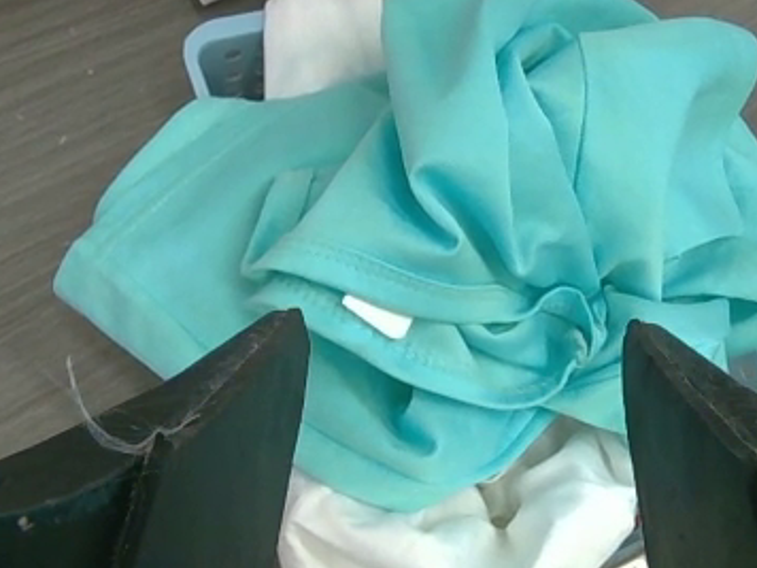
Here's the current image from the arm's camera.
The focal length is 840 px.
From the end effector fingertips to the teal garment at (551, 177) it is 14 centimeters.
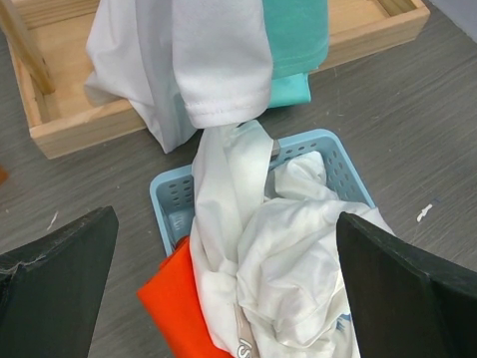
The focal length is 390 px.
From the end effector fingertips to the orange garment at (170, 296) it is 19 centimeters.
